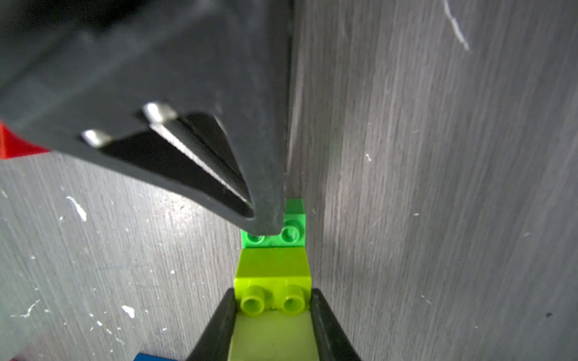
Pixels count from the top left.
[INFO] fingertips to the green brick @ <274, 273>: 0.7 in
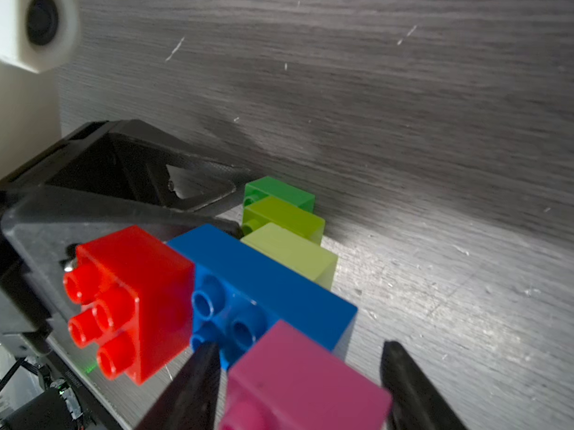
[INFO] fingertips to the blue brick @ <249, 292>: 1.1 in
